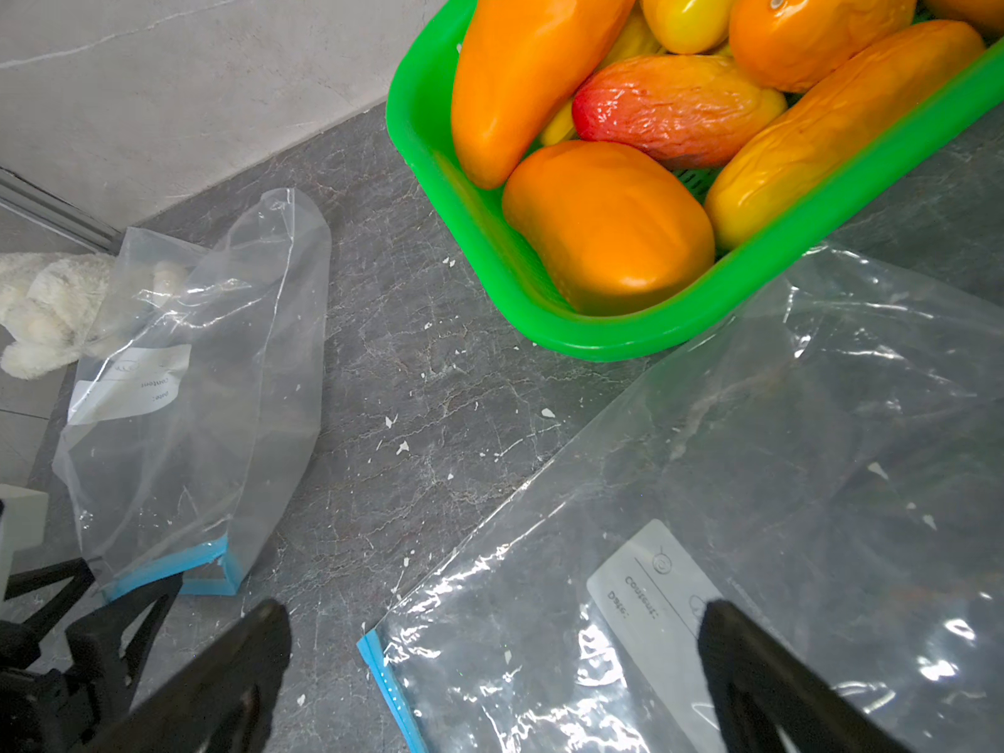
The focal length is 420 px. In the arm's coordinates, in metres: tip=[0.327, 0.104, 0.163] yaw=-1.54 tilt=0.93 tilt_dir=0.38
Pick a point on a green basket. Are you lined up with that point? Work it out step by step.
Green basket: at (606, 340)
Where the gripper would land if lowered straight down: (621, 588)
Gap right in the image ≈ 0.019 m (measured in the arm's xy plane; from this camera angle, the point appears left of the landing spot)
Gap up in the image ≈ 0.087 m
Image right, in the arm's axes = (cos(yaw), sin(yaw)) = (cos(-1.54), sin(-1.54)) = (0.031, -1.000)
Image up, in the arm's axes = (-sin(yaw), cos(yaw)) = (1.000, 0.031)
Move = gap right · image right + gap up · image up = 0.019 · (0.031, -1.000) + 0.087 · (1.000, 0.031) = (0.088, -0.016) m
Target = tip + move = (0.327, 0.104) + (0.088, -0.016) = (0.415, 0.088) m
Length of the move = √(0.088² + (-0.016)²) = 0.089 m
Lined up (within 0.02 m)? 0.089 ≥ 0.02, so no
